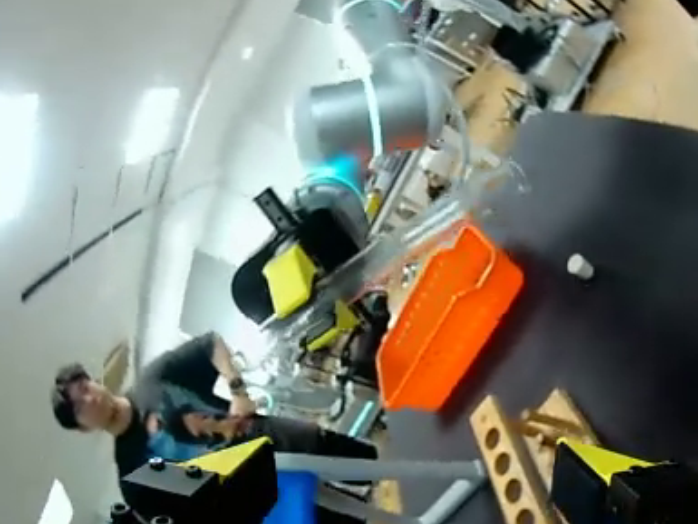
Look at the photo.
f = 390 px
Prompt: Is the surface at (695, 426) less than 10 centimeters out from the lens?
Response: No

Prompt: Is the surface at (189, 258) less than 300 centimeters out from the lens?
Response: No

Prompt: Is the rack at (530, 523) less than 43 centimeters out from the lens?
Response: Yes

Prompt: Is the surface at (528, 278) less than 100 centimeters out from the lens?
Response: Yes

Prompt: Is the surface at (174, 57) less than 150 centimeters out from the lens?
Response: No

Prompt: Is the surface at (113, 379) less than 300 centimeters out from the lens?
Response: No

